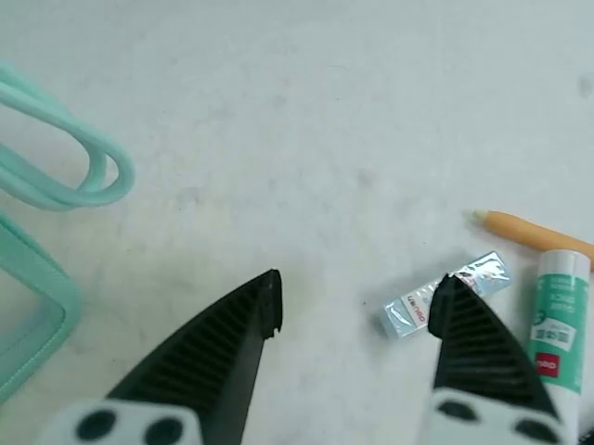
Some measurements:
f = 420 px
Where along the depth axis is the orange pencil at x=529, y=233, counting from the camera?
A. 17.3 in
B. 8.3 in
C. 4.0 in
B
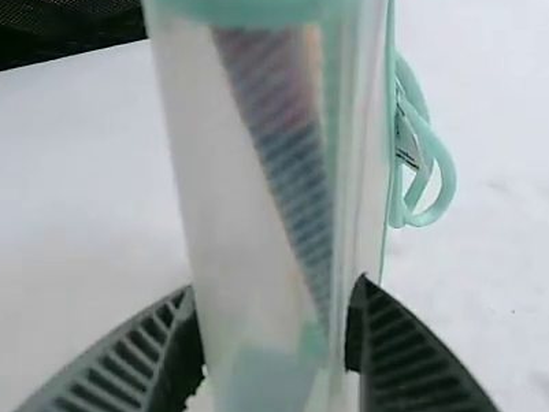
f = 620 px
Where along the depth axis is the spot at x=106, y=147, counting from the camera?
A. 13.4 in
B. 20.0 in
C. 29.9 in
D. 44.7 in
A
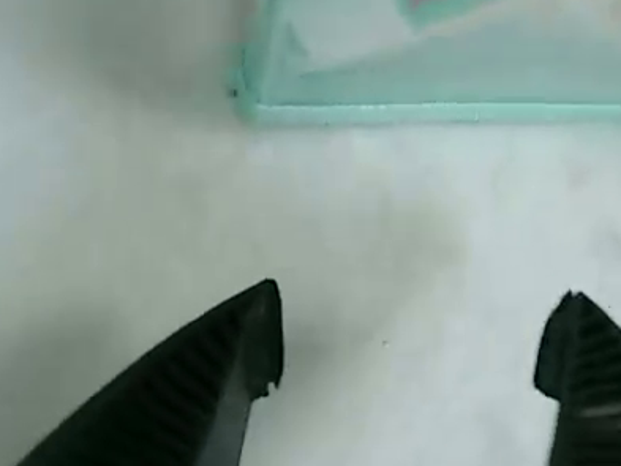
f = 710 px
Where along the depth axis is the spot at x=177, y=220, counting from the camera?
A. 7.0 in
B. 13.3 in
A
